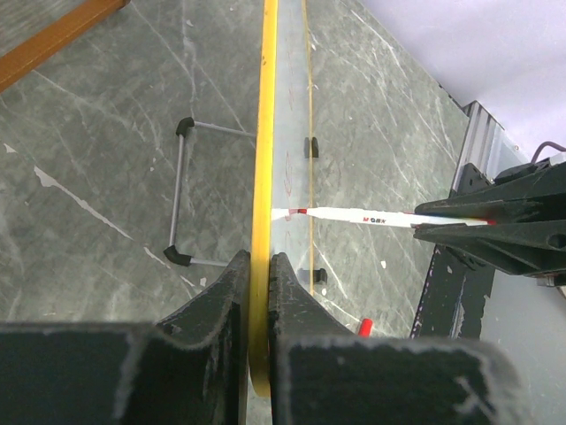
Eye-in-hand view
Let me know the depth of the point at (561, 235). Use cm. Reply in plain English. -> Looking through the camera, the point at (561, 235) is about 21.0 cm away.
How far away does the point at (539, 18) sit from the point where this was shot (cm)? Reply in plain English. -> From the viewpoint of this photo, the point at (539, 18) is 63.6 cm away.
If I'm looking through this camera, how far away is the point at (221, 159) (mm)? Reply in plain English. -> The z-distance from the camera to the point at (221, 159) is 421 mm.
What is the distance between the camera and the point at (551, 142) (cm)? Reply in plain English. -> The range from the camera to the point at (551, 142) is 77.6 cm.
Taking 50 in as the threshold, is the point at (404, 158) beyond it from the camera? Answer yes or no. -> no
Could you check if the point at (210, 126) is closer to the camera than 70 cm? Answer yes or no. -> yes
